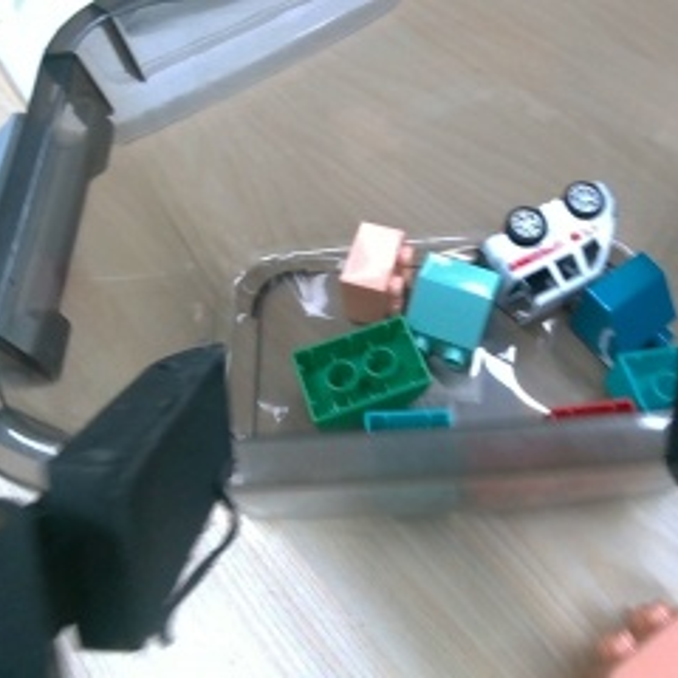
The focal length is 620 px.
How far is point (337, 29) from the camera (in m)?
0.212
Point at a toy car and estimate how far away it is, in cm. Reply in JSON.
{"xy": [552, 247], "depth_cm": 24.4}
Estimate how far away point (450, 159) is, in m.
0.315
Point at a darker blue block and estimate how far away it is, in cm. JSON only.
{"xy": [622, 306], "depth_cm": 24.4}
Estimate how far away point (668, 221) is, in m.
0.268
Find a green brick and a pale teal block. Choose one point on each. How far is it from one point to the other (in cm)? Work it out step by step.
Green brick: pixel (363, 371), depth ≈ 24.4 cm
Pale teal block: pixel (453, 306), depth ≈ 24.8 cm
Offset in the image plane ≈ 4.4 cm
Depth offset = 24.8 − 24.4 = 0.4 cm
Distance = √(offset in the image plane² + depth offset²) = √(4.4² + 0.4²) = 4.4 cm
